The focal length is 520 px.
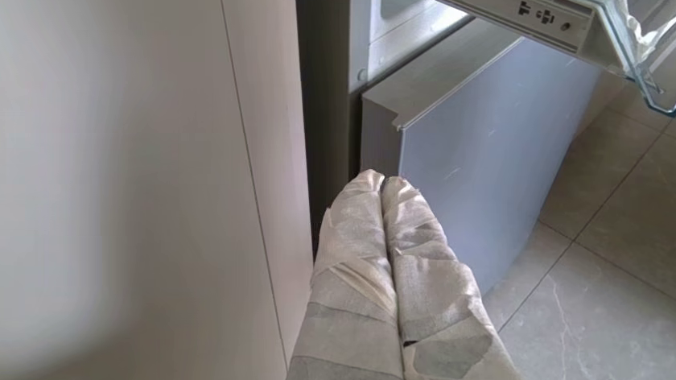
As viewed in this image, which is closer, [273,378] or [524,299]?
[273,378]

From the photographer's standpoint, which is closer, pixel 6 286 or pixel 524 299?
pixel 6 286

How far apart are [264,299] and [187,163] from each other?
248 mm

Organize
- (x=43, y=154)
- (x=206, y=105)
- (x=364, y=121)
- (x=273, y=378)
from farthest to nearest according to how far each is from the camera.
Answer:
1. (x=273, y=378)
2. (x=364, y=121)
3. (x=206, y=105)
4. (x=43, y=154)

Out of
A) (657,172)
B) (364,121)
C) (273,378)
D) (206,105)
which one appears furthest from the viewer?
(657,172)

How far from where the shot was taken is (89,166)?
332 mm

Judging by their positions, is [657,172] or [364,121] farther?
[657,172]

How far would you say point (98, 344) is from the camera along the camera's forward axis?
42.5 cm

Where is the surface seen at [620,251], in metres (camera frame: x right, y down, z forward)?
(0.726, 0.157, 1.335)

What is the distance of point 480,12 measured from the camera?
1.424 ft

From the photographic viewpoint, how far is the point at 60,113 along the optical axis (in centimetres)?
30.1

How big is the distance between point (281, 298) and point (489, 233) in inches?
16.81

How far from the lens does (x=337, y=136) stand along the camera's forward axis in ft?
1.691

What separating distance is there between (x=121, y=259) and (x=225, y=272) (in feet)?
0.427

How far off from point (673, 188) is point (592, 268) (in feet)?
1.341

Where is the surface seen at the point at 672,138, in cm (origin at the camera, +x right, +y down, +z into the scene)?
(102.3, -15.6, 161.0)

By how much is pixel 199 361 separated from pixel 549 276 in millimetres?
992

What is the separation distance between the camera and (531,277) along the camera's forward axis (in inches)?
50.61

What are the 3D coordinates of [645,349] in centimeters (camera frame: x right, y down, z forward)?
(69.3, 36.0, 116.1)

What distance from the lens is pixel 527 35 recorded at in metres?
0.416

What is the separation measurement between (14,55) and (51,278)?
15.8 cm

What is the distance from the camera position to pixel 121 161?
34.8cm

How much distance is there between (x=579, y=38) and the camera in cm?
39.0
